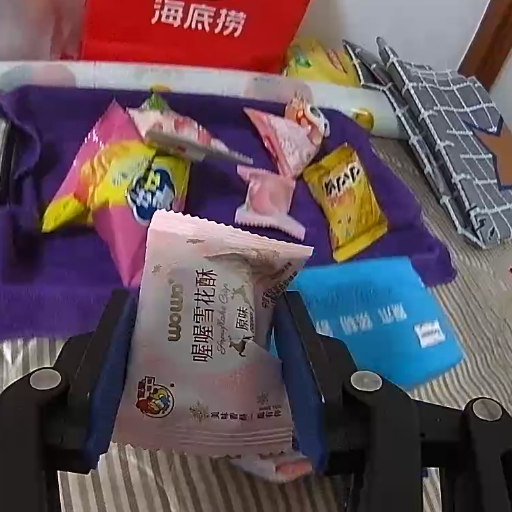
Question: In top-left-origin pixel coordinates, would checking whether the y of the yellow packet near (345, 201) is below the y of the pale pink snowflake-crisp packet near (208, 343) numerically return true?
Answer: yes

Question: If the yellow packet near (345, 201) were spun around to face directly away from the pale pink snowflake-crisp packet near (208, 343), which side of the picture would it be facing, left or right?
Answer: right

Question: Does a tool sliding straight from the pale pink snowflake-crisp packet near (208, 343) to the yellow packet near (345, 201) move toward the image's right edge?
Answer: yes

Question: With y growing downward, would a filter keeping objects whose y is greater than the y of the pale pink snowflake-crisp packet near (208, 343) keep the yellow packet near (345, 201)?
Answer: no

